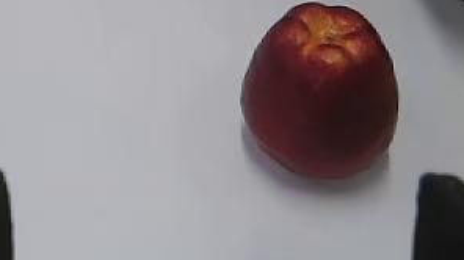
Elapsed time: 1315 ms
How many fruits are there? There is one fruit.
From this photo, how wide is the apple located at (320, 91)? 7 centimeters
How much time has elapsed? 1315 ms
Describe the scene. A dark red, apple-like fruit with a yellowish, lobed end rests on a plain white surface. Dark gripper parts show at the lower left and right edges, and there is a dark patch in the upper right corner.
